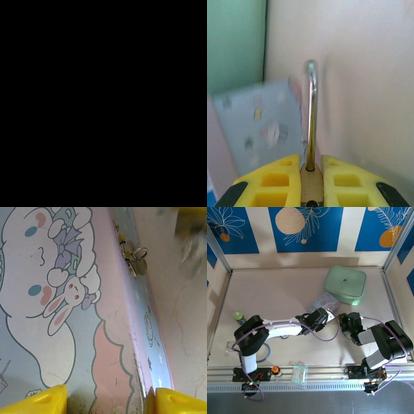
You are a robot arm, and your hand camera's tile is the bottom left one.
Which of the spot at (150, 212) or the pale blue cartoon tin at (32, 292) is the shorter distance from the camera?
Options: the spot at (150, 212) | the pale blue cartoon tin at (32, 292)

the pale blue cartoon tin at (32, 292)

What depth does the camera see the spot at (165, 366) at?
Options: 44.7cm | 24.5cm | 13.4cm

13.4cm

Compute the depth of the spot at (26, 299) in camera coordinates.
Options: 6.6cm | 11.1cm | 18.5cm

11.1cm

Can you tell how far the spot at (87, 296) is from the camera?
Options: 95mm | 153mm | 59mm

95mm

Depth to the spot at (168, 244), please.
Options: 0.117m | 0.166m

0.166m

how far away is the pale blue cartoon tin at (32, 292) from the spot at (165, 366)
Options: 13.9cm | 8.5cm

8.5cm

